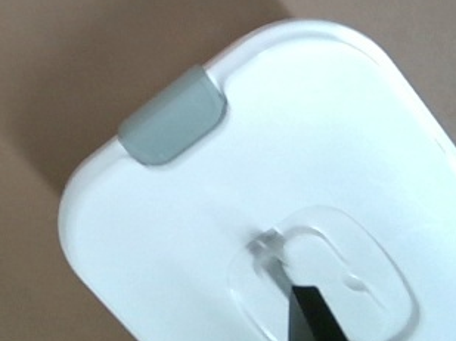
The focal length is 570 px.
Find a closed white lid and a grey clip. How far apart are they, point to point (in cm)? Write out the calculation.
Closed white lid: at (329, 189), depth ≈ 35.3 cm
Grey clip: at (173, 117), depth ≈ 33.7 cm
Offset across the image ≈ 10.7 cm
Depth offset = 35.3 - 33.7 = 1.6 cm
Straight-line distance = √(offset across the image² + depth offset²) = √(10.7² + 1.6²) = 10.8 cm
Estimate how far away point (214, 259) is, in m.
0.367
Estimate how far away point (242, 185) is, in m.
0.353
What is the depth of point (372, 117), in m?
0.345
